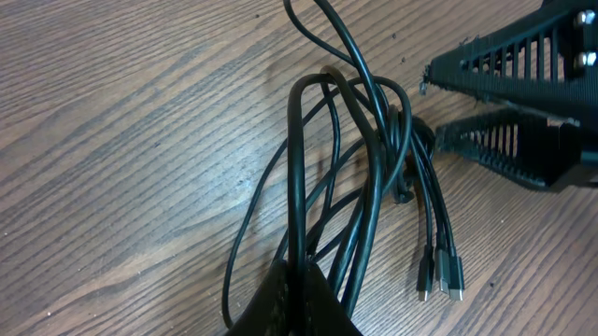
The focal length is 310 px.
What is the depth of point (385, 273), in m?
0.236
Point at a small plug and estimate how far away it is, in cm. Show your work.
Pixel: (426, 262)
Endpoints: (422, 301), (429, 246)
Size in pixels = sqrt((429 - 422)**2 + (301 - 246)**2) = 55 px
Real size ~ 4.2 cm
Distance = focal length * real size / size in pixels = 310 * 4.2 / 55 = 23.7 cm
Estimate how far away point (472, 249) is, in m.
0.253
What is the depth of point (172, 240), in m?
0.214
